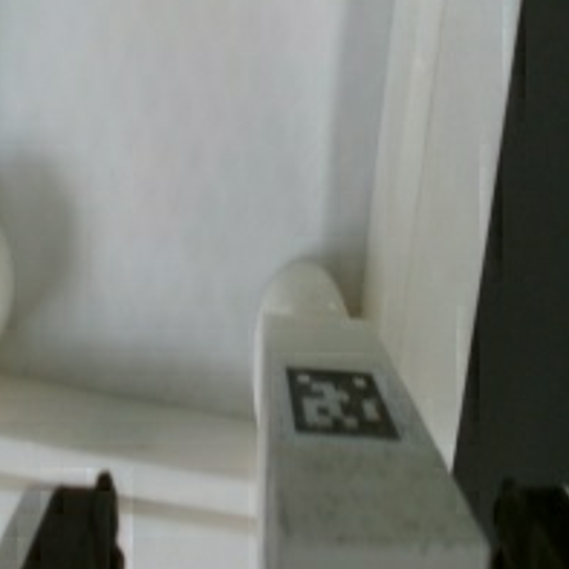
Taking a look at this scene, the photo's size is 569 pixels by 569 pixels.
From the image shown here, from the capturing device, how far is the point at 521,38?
0.15 meters

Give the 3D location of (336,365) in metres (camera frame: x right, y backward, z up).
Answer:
(0.012, -0.105, -0.011)

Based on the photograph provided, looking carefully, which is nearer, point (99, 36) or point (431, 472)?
point (431, 472)

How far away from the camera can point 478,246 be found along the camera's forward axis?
0.428ft

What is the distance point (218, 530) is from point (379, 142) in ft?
0.28

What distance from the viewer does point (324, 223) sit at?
0.502ft

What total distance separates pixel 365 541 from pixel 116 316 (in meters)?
0.11

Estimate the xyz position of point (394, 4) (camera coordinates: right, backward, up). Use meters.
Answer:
(0.034, -0.143, 0.049)

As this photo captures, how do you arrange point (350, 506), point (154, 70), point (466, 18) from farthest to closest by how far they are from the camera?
1. point (154, 70)
2. point (466, 18)
3. point (350, 506)

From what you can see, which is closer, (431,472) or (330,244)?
(431,472)

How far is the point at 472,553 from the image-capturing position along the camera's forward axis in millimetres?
66

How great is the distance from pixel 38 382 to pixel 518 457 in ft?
0.57

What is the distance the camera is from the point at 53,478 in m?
0.14

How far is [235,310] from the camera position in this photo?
156 mm

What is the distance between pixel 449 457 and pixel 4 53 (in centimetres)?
15.4

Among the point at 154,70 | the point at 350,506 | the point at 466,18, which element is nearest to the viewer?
the point at 350,506

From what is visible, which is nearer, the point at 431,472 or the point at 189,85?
the point at 431,472

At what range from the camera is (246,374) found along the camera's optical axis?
0.16m

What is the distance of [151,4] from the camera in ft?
0.46

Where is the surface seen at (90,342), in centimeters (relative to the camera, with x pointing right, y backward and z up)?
(-6.6, -15.5, -1.1)

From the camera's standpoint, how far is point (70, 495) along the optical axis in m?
0.08

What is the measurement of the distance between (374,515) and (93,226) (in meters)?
0.11
